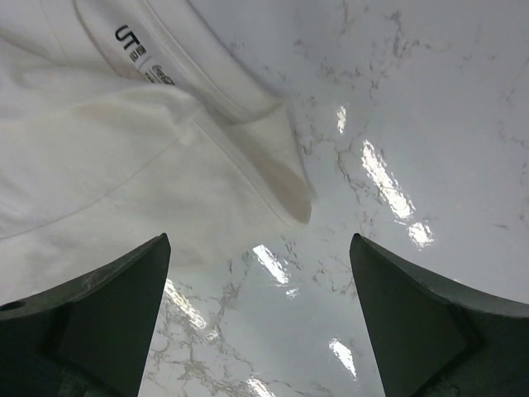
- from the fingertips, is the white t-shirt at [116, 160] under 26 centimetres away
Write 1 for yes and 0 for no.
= 1
